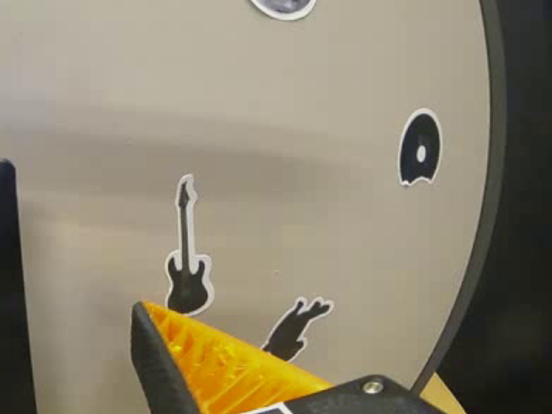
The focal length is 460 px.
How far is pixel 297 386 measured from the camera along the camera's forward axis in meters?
0.11

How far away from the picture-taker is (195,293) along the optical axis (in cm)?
17.0

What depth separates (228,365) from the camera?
121 millimetres

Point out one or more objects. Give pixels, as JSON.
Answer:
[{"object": "shoe cabinet door", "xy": [119, 58]}]

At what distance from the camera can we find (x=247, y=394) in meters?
0.11
